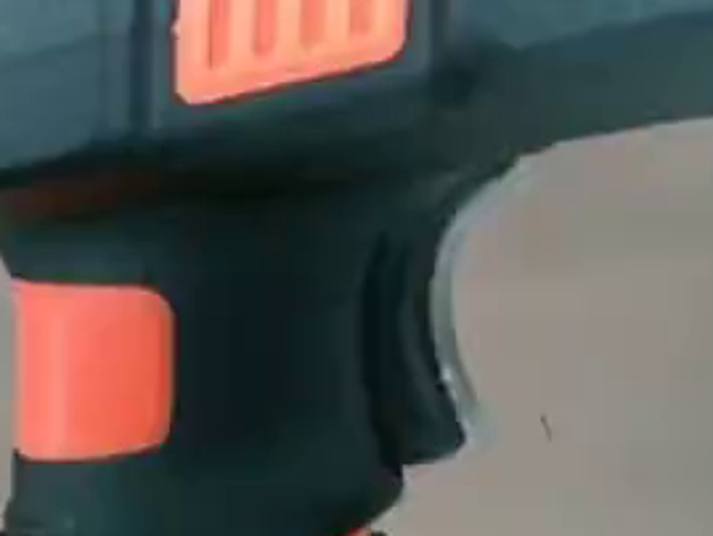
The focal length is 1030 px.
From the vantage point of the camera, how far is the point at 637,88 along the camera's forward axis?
0.335ft

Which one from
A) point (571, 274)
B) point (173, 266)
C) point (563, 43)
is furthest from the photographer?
point (571, 274)

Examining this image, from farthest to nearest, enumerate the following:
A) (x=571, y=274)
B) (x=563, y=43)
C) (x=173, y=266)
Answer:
(x=571, y=274), (x=173, y=266), (x=563, y=43)

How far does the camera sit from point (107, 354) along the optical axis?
0.12 metres

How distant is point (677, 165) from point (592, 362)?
0.08 metres

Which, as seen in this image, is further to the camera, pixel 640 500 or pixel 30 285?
pixel 640 500

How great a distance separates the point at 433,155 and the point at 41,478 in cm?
6.6

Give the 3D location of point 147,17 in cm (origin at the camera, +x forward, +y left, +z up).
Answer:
(10.7, 2.2, 2.7)

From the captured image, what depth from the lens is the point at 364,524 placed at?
0.447ft

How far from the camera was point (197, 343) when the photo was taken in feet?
0.41

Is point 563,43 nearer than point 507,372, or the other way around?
point 563,43

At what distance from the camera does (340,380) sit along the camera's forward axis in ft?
0.42

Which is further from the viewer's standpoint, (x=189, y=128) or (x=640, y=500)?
(x=640, y=500)

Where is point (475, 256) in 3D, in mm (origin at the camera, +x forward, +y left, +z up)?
(408, -45, 5)

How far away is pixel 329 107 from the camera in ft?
0.34

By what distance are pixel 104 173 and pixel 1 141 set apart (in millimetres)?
13

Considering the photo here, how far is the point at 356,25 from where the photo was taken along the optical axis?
103 mm

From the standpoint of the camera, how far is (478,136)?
110 mm

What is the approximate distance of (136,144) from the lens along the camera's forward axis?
10.9 cm

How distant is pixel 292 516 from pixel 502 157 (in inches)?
2.01

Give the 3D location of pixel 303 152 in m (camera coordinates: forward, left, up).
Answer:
(0.109, 0.006, 0.012)

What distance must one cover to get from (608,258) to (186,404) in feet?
0.99

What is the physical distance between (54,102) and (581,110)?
5.6 centimetres
